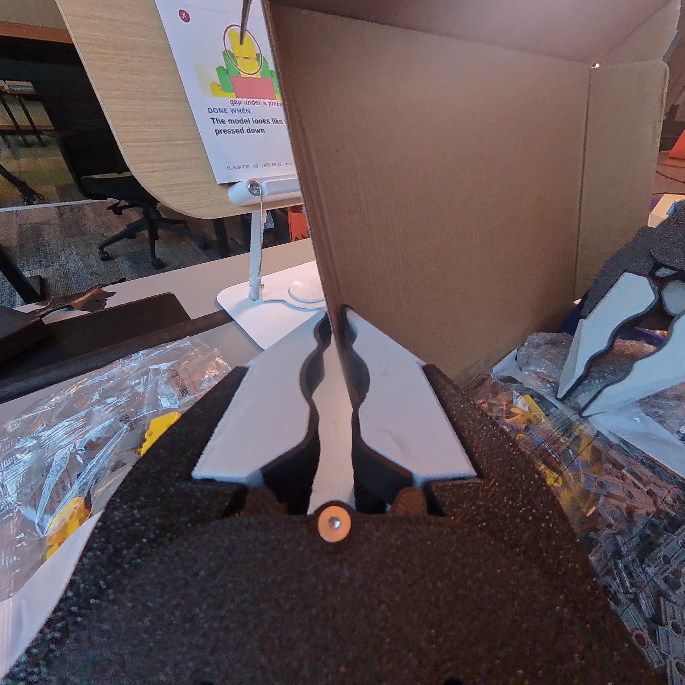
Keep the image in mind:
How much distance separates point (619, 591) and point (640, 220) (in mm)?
302

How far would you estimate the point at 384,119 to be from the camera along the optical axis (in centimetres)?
15.8

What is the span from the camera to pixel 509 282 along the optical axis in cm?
25.1

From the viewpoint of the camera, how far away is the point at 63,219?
2407 millimetres

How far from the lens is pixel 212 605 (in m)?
0.04

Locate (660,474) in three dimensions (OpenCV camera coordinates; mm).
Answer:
(210, 87, 189)

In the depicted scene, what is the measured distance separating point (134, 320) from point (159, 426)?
0.20 m

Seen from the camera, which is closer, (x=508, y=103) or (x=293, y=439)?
(x=293, y=439)

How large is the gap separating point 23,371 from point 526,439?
458 millimetres

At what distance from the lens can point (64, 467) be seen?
199mm

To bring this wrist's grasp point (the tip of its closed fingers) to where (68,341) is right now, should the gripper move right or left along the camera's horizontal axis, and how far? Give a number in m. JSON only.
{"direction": "left", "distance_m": 0.308}

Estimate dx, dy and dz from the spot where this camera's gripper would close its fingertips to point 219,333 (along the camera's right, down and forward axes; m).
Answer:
(-0.148, 0.003, 0.194)

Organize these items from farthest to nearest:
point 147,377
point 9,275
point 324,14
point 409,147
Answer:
point 9,275 → point 147,377 → point 409,147 → point 324,14

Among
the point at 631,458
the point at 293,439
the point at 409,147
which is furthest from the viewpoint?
the point at 631,458

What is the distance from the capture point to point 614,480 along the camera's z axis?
18.5 cm

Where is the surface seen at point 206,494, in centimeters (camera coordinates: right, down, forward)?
(-2.9, 3.2, 6.0)

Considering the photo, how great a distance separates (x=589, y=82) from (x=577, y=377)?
0.862 ft

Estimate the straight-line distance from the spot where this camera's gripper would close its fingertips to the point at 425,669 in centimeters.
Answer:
12.9

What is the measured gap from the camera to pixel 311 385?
10.1 centimetres

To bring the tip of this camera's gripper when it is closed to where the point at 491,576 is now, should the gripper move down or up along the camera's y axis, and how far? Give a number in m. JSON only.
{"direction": "down", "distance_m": 0.052}

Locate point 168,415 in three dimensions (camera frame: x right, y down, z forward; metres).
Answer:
(-0.137, 0.057, 0.226)

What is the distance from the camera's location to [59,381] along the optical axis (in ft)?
0.93

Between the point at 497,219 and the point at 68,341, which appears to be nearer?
the point at 497,219

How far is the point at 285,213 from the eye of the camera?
2191mm

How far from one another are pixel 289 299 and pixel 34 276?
7.090 feet

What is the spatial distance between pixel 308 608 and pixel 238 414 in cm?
4.7

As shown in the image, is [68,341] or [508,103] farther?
[68,341]
